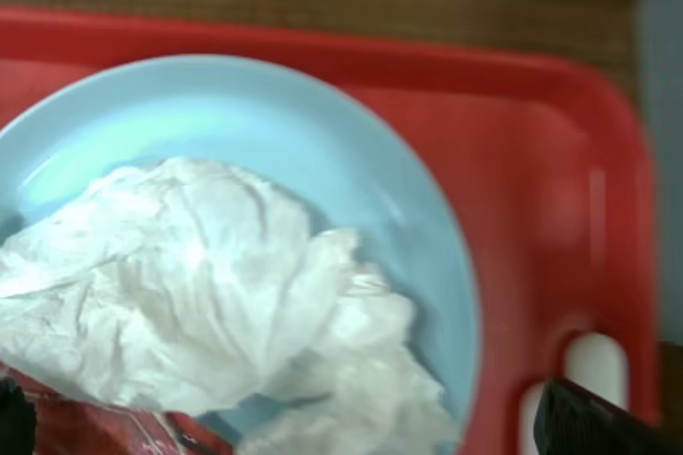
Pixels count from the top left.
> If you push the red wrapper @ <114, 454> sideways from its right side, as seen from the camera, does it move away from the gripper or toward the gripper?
away from the gripper
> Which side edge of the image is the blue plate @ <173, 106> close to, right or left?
left
